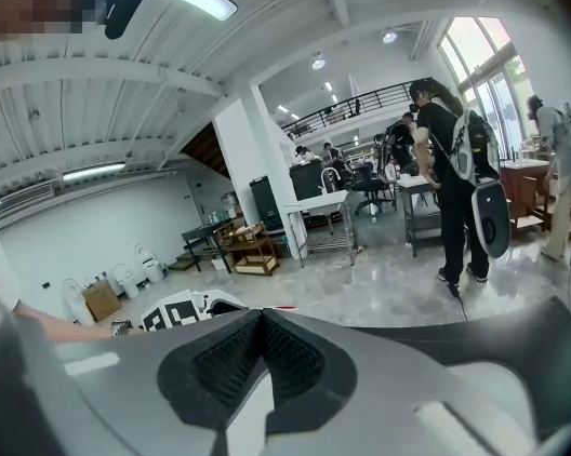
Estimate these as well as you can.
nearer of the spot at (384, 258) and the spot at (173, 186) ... The spot at (384, 258)
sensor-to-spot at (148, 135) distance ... 7 ft
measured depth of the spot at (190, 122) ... 8 ft
